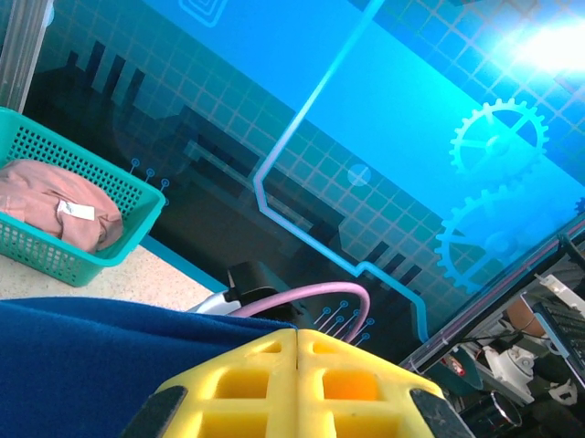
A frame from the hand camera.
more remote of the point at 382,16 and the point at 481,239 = the point at 481,239
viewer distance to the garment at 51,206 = 603 mm
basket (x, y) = 54,255
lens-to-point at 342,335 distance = 814 mm
